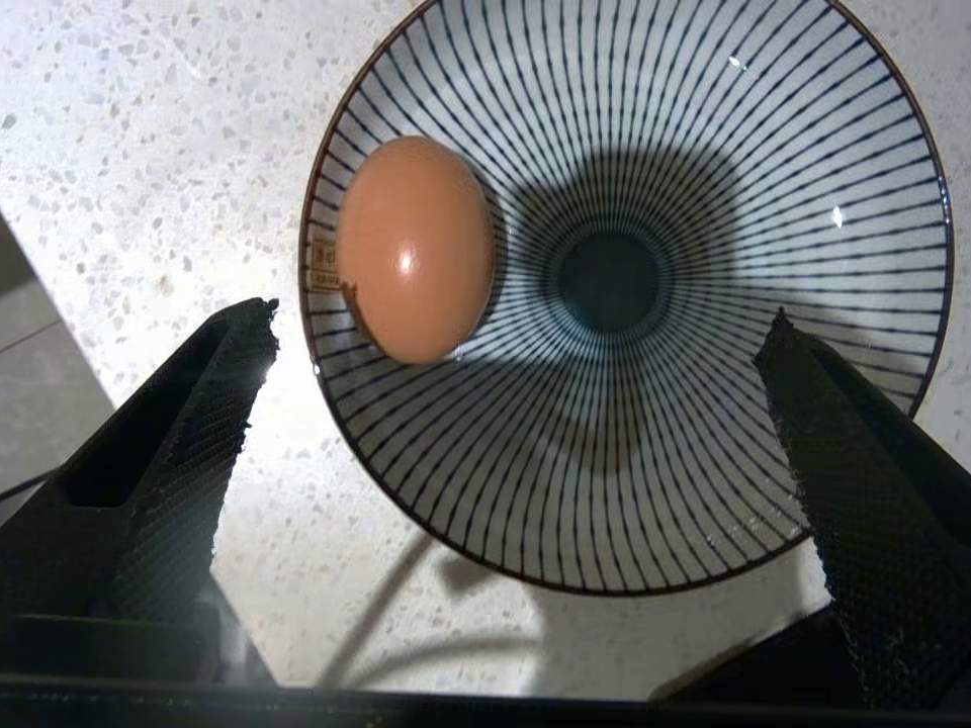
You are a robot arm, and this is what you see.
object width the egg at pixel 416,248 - 3.8 cm
